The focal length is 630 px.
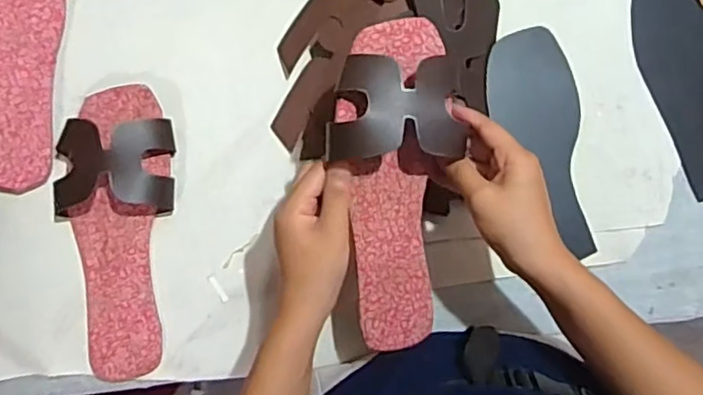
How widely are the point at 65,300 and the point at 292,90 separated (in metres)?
0.261

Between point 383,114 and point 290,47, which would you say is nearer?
point 383,114

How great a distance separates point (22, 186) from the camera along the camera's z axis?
553 mm

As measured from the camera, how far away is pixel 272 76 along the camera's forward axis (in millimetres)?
562

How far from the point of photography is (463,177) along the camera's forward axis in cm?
43.8

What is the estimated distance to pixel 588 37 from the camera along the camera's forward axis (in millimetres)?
555

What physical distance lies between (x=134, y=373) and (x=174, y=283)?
78 millimetres

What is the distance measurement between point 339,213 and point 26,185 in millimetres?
288

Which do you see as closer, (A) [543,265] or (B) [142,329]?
(A) [543,265]

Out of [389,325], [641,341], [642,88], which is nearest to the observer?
[641,341]

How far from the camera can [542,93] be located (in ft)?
1.821

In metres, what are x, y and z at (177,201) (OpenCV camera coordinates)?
(-0.148, 0.003, 0.555)

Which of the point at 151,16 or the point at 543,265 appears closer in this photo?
the point at 543,265

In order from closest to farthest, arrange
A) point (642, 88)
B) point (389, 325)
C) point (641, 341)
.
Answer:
point (641, 341), point (389, 325), point (642, 88)

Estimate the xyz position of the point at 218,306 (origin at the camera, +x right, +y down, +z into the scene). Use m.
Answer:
(-0.112, 0.092, 0.552)

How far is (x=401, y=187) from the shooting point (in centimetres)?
46.6

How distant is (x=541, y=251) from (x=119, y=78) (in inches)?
15.41

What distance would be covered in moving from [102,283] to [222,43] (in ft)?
0.755

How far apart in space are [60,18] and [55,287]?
0.231m

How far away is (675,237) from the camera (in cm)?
55.1

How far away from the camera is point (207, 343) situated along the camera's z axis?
21.71 inches

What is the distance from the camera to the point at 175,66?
568 millimetres

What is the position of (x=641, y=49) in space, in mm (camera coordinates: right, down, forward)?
(264, -135, 555)
